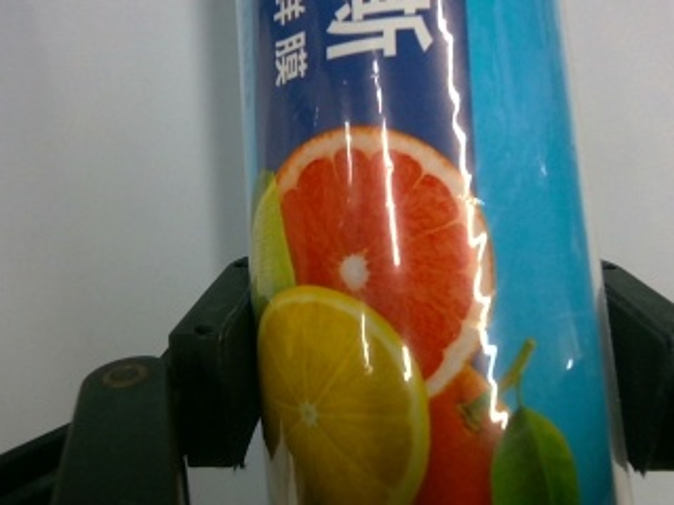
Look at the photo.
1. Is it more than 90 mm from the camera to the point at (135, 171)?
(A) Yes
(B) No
A
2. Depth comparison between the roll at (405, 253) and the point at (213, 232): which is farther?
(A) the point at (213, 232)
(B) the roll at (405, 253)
A
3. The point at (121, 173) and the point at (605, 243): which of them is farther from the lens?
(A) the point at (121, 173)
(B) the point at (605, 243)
B
